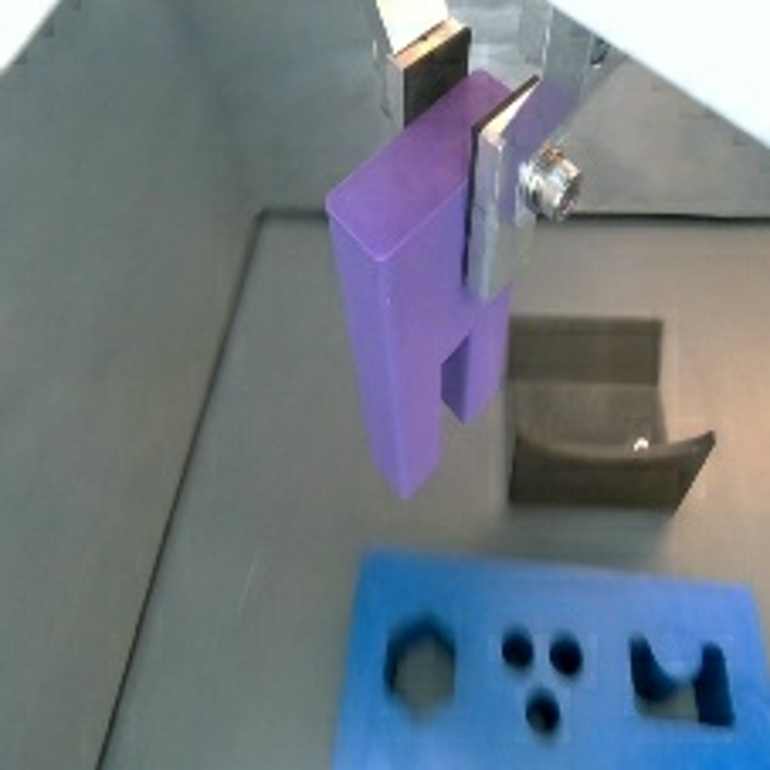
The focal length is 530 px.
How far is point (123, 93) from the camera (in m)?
0.449
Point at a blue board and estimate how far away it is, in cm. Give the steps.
Pixel: (527, 666)
Endpoints: (347, 661), (764, 661)
Span in the image = 764 - 347 = 417 px
Actual span ≈ 22.7 cm
Distance from the camera = focal length * actual span / span in the image = 530 * 22.7 / 417 = 28.9 cm
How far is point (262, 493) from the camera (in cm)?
40.2
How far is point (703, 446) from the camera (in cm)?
32.2
